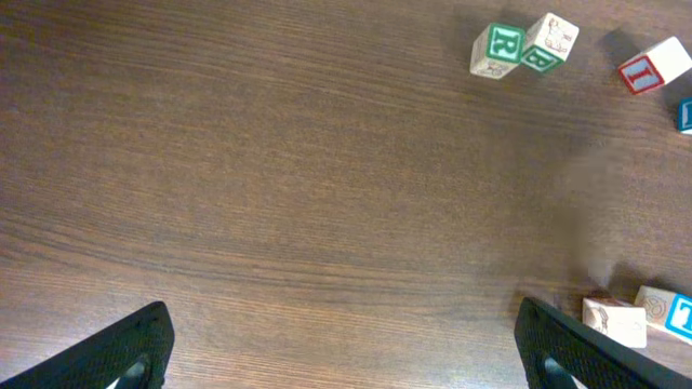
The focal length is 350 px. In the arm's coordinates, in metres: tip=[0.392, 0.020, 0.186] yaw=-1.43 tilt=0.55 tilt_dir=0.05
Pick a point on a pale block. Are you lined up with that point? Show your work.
Pale block: at (611, 317)
Where the gripper would land: (331, 258)
Gap right in the image ≈ 0.217 m
Gap up in the image ≈ -0.041 m
Image right, in the arm's axes = (cos(yaw), sin(yaw)) = (cos(-1.43), sin(-1.43)) = (0.140, -0.990)
Image up, in the arm's axes = (-sin(yaw), cos(yaw)) = (0.990, 0.140)
Move = gap right × image right + gap up × image up = 0.217 × (0.140, -0.990) + (-0.041) × (0.990, 0.140) = (-0.010, -0.221) m
New position = tip + move = (0.392, 0.020) + (-0.010, -0.221) = (0.382, -0.201) m
Length of the move = √((-0.010)² + (-0.221)²) = 0.221 m
Lined up (within 0.02 m)? 0.221 ≥ 0.02, so no
